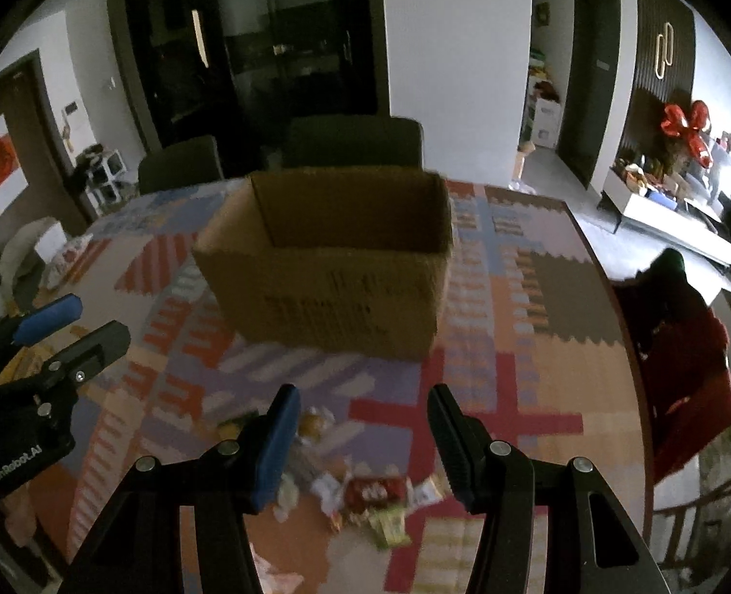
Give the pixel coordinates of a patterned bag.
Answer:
[67,263]

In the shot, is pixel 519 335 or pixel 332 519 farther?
pixel 519 335

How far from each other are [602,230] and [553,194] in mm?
503

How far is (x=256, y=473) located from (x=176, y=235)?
633mm

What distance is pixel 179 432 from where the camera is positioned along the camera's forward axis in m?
0.27

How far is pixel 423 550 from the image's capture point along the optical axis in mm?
188

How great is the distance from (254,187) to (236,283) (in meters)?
0.15

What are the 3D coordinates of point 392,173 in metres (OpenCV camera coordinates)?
(0.029, -0.135, 0.303)

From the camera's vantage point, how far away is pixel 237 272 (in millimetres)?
248

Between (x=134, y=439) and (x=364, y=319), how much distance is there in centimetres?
33.1

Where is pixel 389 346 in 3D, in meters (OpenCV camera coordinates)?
(0.024, 0.051, 0.302)

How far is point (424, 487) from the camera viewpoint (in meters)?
0.22

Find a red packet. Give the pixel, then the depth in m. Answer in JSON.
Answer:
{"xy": [373, 492], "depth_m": 0.213}

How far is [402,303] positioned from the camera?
0.24m

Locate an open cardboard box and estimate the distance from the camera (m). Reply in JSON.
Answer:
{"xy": [330, 277], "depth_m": 0.234}

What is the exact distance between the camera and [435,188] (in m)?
0.30

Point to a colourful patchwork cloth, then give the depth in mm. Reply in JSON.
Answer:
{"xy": [504, 316], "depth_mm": 350}

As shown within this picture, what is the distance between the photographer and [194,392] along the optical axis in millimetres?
305

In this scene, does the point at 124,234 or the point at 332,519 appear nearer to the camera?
the point at 332,519

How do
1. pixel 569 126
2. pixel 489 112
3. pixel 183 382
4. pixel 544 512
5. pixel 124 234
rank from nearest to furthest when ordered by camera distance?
pixel 544 512
pixel 183 382
pixel 124 234
pixel 489 112
pixel 569 126

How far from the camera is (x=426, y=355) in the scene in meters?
0.30
